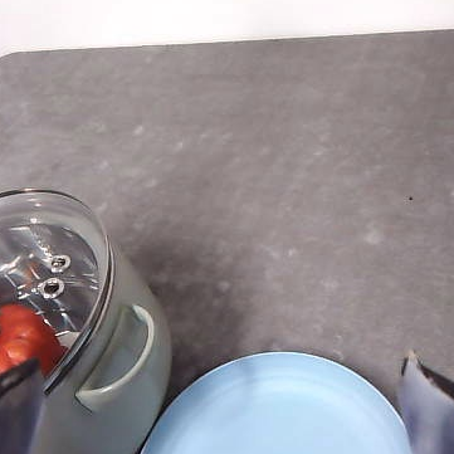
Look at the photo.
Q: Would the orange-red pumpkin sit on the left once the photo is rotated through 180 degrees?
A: no
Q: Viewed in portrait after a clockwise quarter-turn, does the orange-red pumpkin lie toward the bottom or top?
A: top
